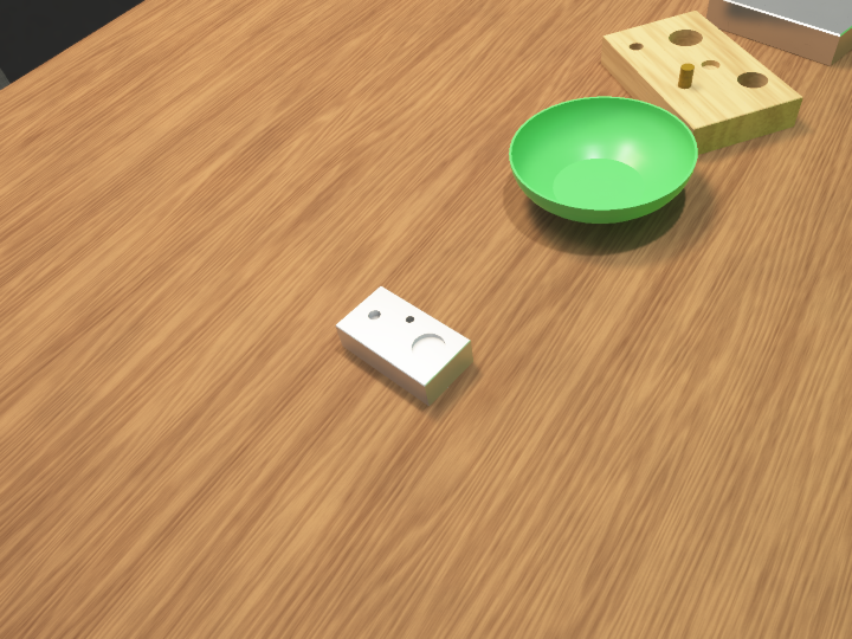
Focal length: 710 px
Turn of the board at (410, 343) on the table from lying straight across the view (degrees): 42
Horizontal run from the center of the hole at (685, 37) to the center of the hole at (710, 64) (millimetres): 39
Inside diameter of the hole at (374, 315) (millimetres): 7
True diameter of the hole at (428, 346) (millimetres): 17
